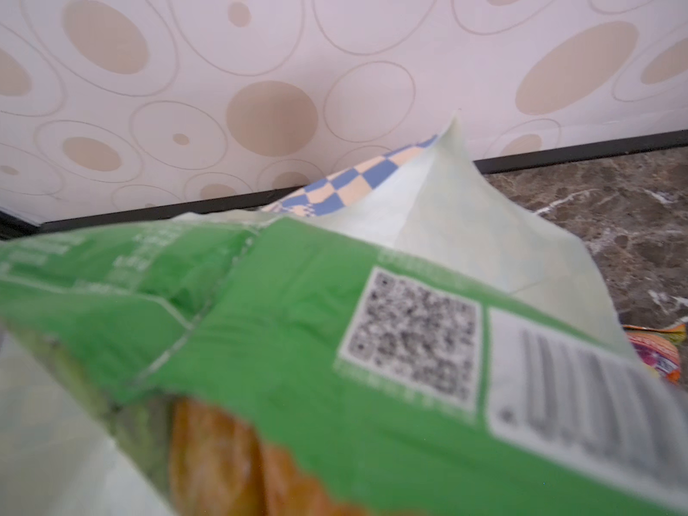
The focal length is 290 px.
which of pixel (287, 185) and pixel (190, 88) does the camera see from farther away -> Pixel (287, 185).
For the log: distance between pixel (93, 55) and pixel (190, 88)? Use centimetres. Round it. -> 8 cm.
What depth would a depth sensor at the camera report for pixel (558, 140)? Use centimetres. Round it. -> 44 cm.
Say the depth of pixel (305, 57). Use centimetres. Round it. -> 26 cm.
